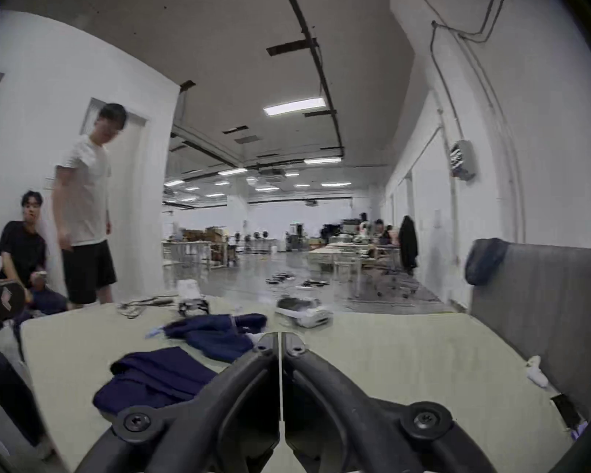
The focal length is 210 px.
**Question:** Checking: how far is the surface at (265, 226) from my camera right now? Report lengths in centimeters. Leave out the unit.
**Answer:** 689.5

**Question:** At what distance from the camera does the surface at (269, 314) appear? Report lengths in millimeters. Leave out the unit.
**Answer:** 995

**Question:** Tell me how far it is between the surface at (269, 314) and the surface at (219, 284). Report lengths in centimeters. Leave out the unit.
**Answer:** 297.4

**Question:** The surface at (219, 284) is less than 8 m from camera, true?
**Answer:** Yes

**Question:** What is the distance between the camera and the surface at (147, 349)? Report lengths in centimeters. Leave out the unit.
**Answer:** 52.0

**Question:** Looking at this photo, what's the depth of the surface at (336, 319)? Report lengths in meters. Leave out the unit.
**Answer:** 0.941

